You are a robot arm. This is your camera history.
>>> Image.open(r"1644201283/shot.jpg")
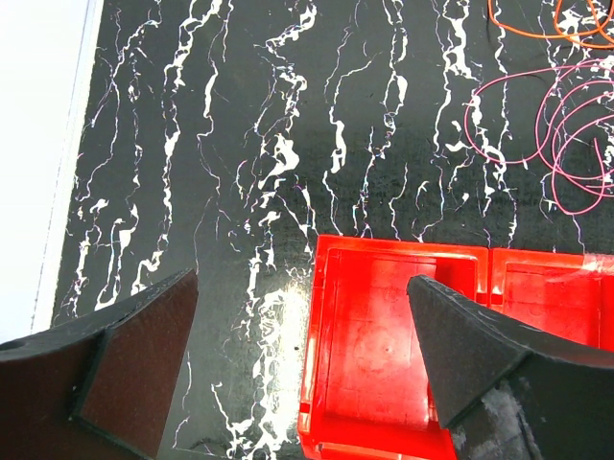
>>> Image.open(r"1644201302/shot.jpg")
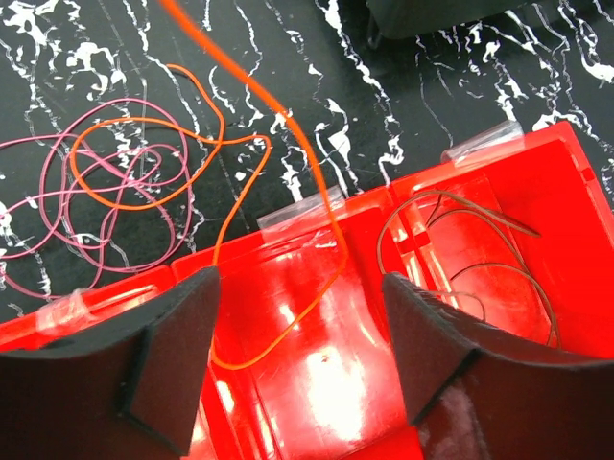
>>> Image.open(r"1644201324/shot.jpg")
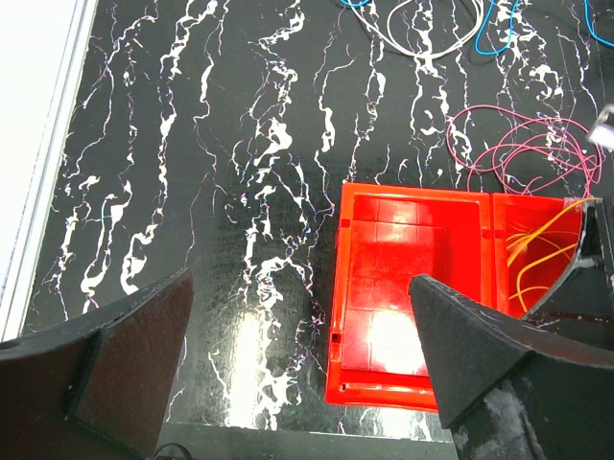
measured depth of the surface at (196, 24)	441 millimeters
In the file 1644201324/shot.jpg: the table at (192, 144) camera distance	404 millimeters
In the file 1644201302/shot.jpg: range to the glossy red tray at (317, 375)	255 millimeters
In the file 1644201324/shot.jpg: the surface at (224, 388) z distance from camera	345 millimeters
